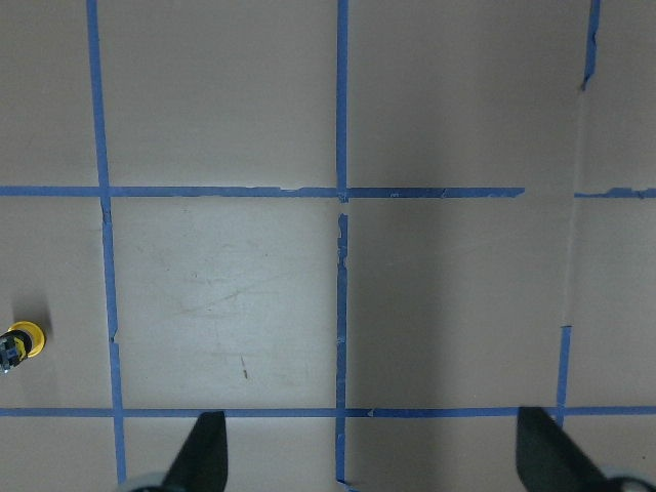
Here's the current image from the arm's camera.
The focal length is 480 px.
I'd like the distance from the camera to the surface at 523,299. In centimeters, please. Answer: 50.1
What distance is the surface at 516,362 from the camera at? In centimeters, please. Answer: 51.2
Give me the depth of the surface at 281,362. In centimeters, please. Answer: 50.8
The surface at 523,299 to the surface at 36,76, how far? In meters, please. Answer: 0.537
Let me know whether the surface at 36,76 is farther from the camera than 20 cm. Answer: yes
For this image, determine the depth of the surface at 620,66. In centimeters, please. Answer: 46.6
